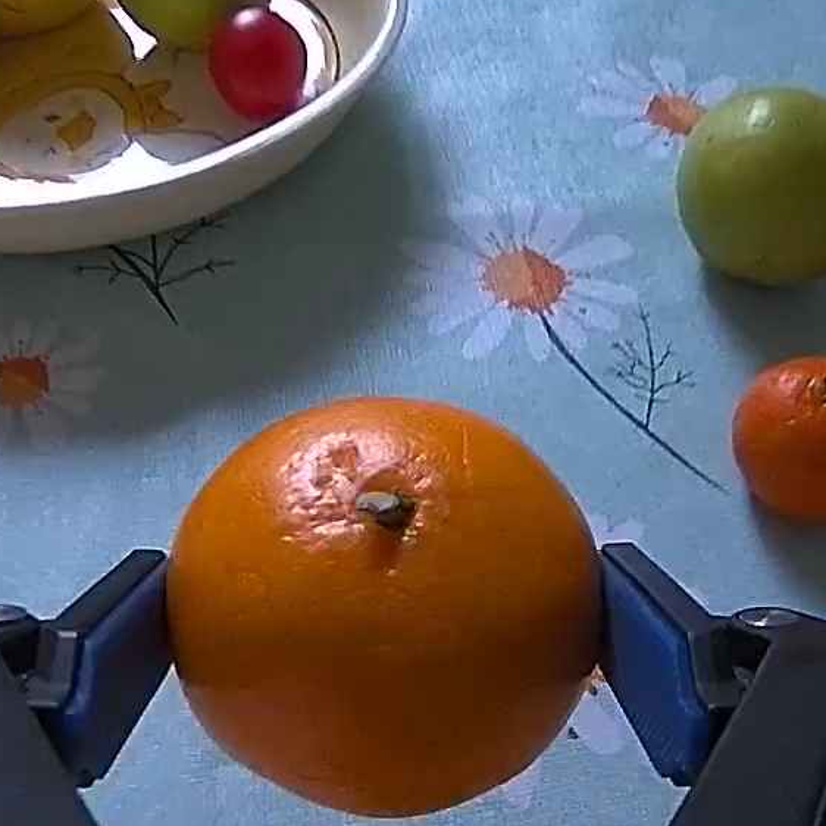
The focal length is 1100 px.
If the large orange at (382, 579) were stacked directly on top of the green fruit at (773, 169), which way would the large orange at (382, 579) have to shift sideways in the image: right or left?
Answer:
Right
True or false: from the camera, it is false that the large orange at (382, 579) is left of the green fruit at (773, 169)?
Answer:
False
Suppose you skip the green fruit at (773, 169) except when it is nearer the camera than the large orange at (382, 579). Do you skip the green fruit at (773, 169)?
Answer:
Yes
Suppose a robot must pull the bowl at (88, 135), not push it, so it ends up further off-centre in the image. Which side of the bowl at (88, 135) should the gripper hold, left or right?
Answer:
Left
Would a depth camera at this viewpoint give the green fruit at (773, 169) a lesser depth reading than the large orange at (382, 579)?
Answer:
No
